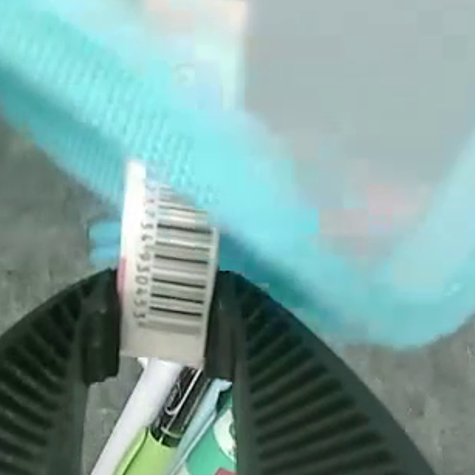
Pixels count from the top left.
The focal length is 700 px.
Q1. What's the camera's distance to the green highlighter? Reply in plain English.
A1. The depth is 0.245 m.

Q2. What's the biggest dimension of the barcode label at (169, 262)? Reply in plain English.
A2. around 0.032 m

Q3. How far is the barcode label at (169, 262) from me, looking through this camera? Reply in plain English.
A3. 0.127 m from the camera.

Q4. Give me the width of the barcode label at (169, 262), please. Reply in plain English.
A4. 0.017 m wide.

